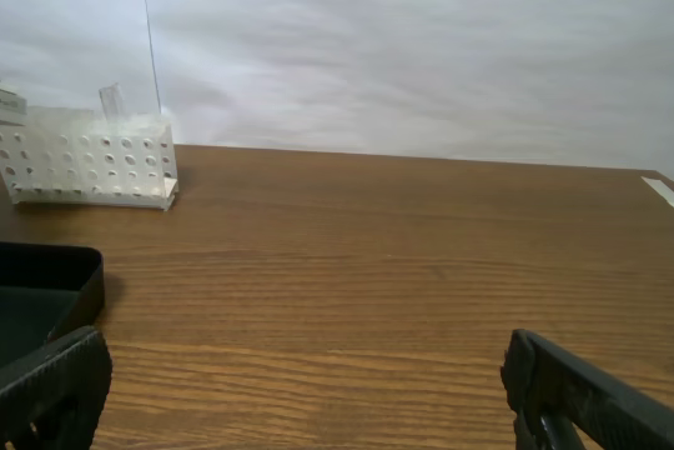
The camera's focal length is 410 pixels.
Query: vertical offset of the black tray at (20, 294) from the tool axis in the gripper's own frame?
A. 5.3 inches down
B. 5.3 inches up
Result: A
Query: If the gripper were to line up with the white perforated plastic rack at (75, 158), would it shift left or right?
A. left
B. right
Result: A
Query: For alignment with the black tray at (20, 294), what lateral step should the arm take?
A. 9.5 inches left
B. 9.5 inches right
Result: A
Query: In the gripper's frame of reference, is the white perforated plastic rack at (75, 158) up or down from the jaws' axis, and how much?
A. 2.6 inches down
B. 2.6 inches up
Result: A
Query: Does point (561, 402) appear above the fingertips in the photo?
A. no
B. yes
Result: A
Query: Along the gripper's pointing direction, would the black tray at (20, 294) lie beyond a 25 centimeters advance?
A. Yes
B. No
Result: B
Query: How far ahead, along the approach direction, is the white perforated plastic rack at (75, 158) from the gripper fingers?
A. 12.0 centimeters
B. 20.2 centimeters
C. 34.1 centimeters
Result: C
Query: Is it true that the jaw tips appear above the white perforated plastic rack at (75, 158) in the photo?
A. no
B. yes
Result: A
